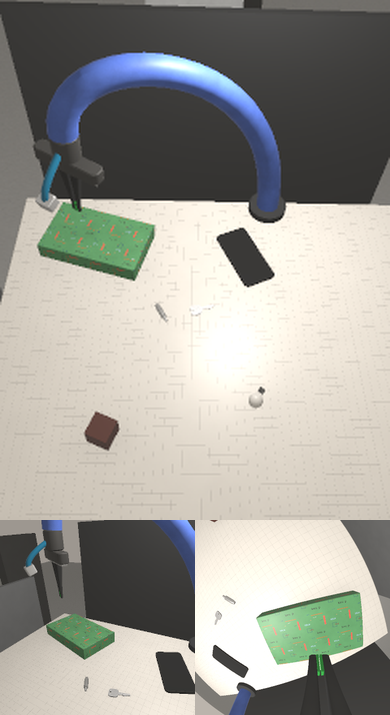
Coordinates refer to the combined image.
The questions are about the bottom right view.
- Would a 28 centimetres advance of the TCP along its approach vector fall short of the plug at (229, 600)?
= nope
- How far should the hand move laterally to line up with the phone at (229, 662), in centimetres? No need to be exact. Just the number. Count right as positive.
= -29
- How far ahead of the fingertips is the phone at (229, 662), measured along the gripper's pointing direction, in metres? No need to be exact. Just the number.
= 0.15
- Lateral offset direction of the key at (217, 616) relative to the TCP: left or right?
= left
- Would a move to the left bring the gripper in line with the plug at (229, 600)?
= yep
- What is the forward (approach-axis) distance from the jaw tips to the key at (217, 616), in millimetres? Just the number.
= 161
